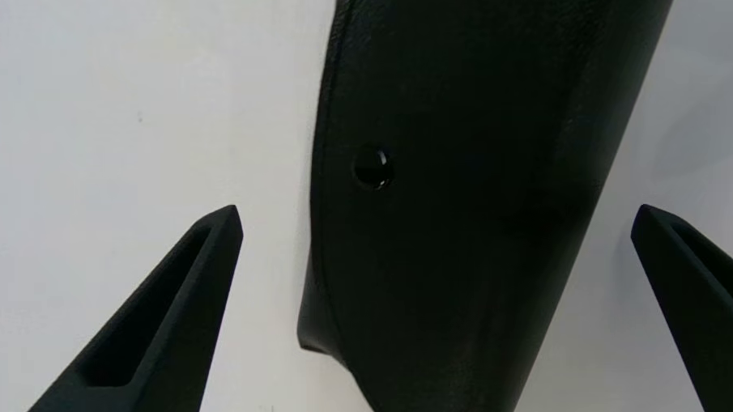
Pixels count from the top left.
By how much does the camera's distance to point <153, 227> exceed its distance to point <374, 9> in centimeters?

8.6 cm.

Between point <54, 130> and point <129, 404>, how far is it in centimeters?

14.3 cm.

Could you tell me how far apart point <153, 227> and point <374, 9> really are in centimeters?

12.3 cm.

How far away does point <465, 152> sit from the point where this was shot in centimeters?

10.6 cm.

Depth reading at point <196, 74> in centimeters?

15.9 cm.

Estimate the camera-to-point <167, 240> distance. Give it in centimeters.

18.8 cm.

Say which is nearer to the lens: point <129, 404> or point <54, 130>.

Point <129, 404>.

